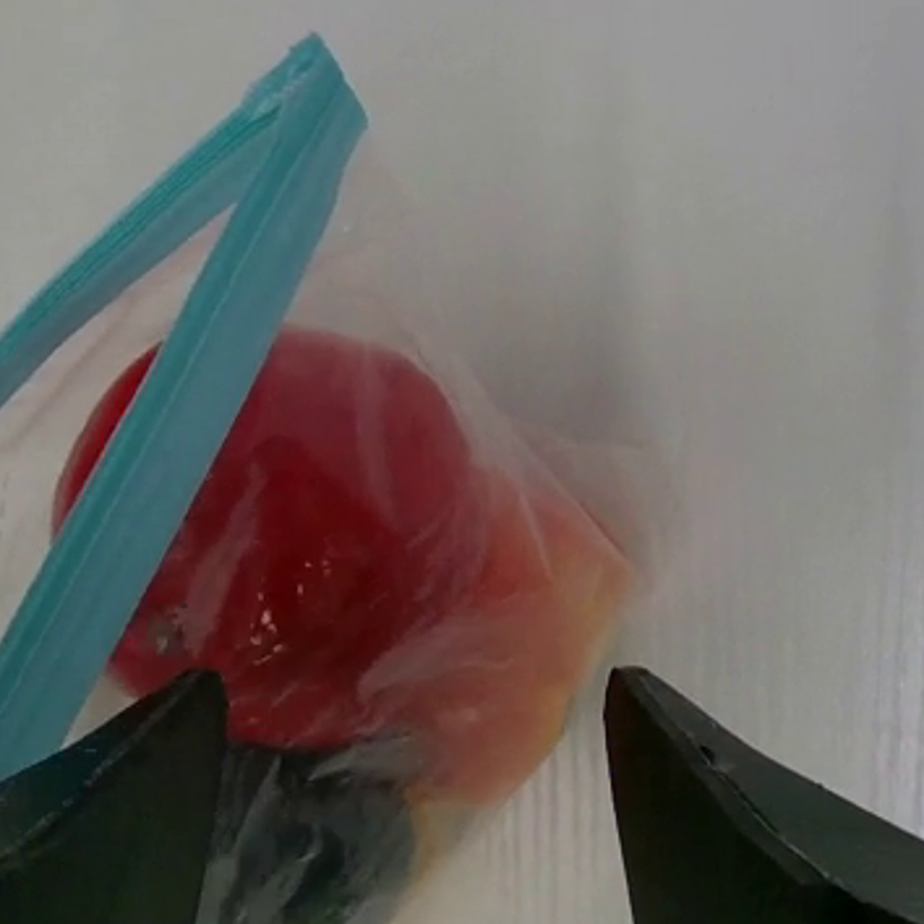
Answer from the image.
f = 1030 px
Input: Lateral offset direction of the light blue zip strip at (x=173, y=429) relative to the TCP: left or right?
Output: The answer is left.
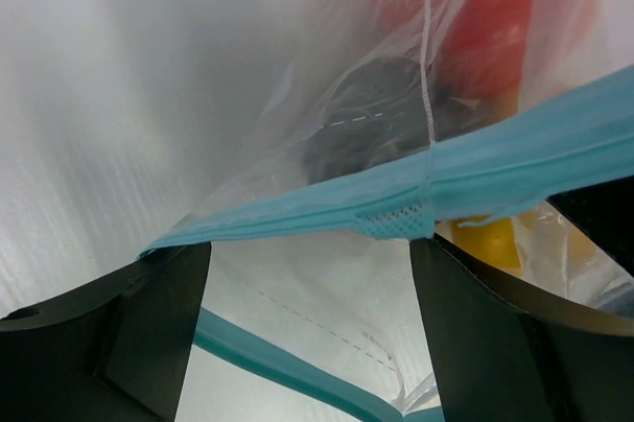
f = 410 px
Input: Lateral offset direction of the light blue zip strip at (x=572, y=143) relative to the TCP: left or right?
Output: The answer is right.
